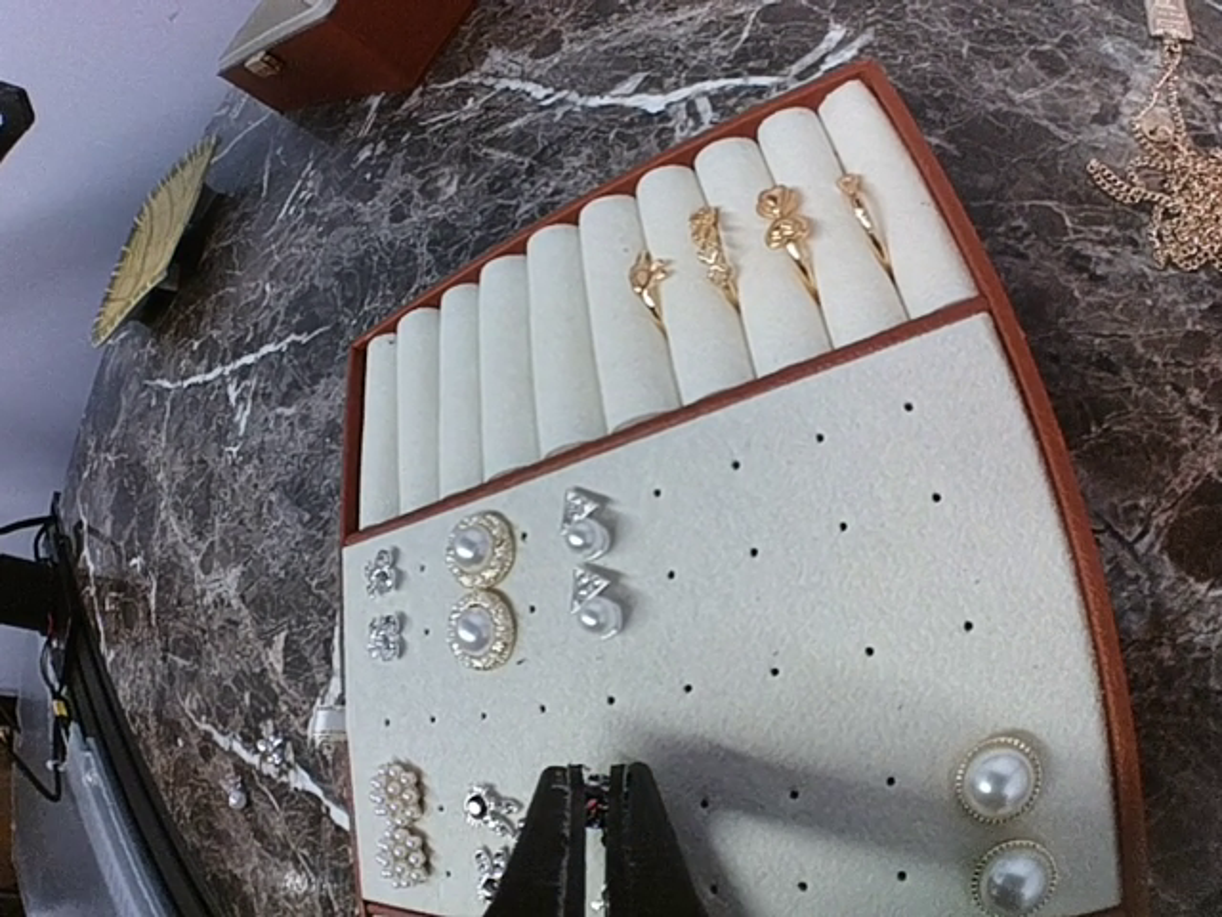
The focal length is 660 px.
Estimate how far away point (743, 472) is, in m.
0.102
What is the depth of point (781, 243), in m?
0.106
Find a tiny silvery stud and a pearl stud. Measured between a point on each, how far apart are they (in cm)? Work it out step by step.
Tiny silvery stud: at (587, 535), depth: about 11.1 cm
Pearl stud: at (999, 778), depth: about 6.6 cm
Gap across the image: about 6.0 cm
Depth gap = 11.1 - 6.6 = 4.5 cm
Straight-line distance = sqrt(gap across the image^2 + depth gap^2) = sqrt(6.0^2 + 4.5^2) = 7.5 cm
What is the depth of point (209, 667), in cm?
23.6
